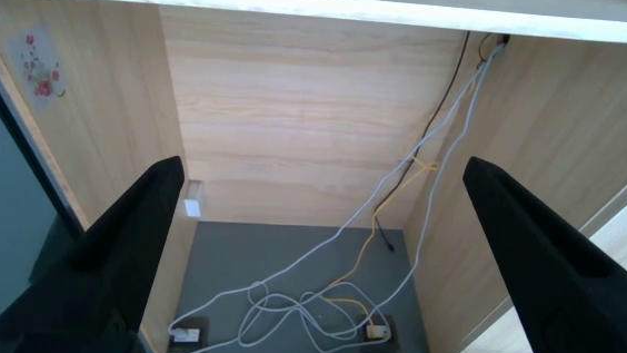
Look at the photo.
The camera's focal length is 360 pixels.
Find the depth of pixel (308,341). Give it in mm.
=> 1113 mm
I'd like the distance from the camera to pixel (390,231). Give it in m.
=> 1.395 m
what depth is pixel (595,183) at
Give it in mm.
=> 626 mm
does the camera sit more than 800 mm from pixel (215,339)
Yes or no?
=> yes
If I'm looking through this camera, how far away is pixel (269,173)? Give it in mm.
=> 1186 mm
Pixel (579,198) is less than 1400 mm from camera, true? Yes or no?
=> yes
